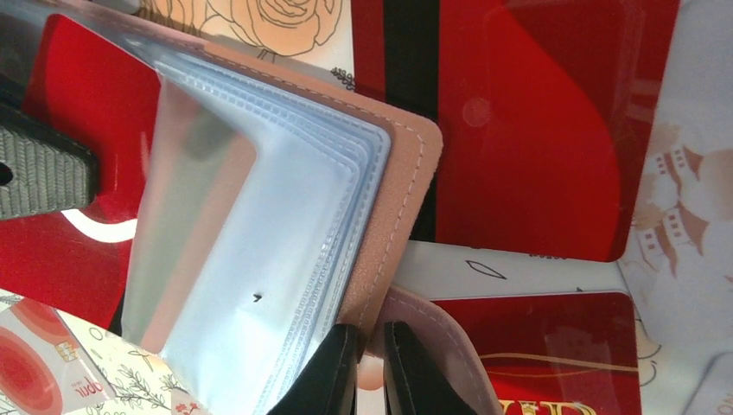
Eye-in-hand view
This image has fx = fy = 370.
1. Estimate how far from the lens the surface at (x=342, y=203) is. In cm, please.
7.8
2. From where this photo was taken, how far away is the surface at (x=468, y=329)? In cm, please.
8.9
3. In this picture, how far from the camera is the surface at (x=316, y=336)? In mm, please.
91
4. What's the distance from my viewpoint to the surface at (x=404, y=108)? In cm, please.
7.6
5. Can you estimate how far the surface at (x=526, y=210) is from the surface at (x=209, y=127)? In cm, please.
7.1
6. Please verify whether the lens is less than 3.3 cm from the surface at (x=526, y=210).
No.
